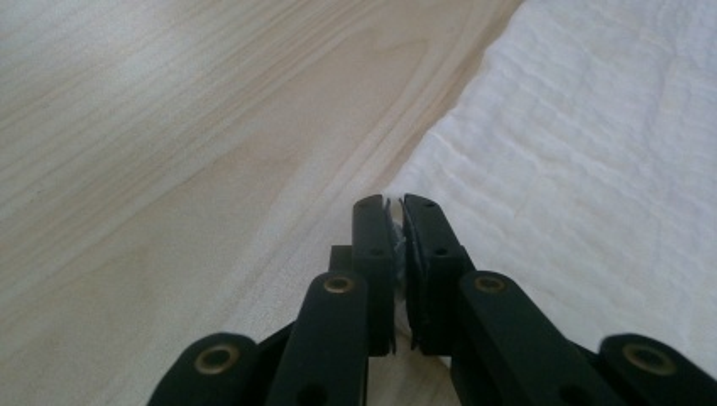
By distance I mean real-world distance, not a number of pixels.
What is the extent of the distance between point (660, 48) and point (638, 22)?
18mm

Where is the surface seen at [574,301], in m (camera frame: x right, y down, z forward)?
(0.066, 0.030, 0.112)

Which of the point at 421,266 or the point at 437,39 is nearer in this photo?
the point at 421,266

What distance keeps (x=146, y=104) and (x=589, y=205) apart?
0.542 ft

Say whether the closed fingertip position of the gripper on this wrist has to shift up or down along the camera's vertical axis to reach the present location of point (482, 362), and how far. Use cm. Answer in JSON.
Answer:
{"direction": "down", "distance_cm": 2.0}

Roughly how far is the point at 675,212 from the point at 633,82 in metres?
0.063

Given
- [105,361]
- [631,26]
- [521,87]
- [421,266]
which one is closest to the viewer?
[421,266]

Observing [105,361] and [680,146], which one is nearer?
[105,361]

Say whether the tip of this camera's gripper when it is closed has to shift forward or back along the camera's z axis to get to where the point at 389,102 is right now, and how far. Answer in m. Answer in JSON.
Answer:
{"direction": "forward", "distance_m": 0.031}

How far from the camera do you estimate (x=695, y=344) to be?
11.2 cm

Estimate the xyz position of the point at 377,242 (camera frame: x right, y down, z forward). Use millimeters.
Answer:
(4, 9, 80)

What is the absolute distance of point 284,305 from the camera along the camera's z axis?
0.108 m

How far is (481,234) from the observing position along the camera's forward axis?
103 millimetres

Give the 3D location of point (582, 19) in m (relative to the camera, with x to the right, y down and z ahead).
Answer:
(0.108, -0.089, 0.176)

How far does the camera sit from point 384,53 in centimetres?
15.5

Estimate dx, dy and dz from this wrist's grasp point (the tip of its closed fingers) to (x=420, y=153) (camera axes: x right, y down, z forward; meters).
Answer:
(0.012, -0.025, 0.018)

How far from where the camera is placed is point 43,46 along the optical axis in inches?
5.59

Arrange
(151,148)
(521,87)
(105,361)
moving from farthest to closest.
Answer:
(521,87)
(151,148)
(105,361)

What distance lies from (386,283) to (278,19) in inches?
5.29

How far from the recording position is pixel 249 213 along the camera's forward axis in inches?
4.70

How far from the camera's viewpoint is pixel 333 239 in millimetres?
118

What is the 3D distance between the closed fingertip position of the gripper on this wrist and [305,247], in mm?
27

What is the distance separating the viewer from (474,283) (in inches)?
2.73

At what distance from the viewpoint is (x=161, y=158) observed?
0.126 m

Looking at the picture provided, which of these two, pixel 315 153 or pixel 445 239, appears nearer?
pixel 445 239

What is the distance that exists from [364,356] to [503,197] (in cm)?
7.7

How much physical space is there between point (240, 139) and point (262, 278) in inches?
2.03
